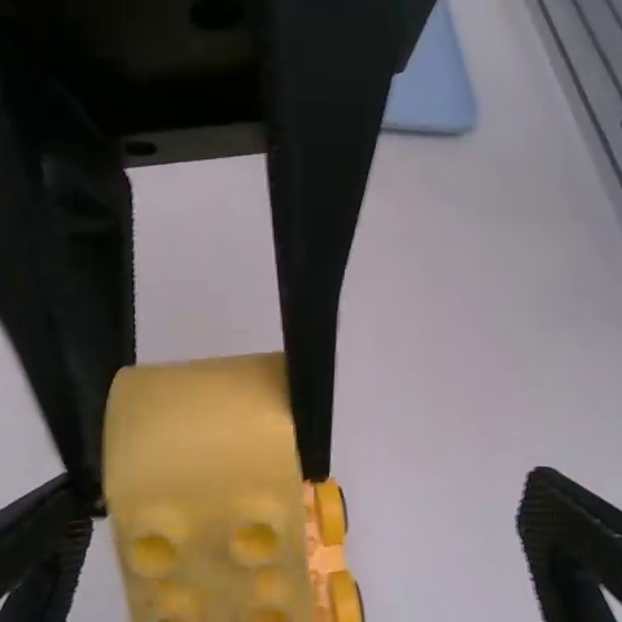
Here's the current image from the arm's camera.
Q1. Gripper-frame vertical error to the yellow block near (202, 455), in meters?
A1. 0.017 m up

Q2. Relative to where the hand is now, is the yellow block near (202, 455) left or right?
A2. left

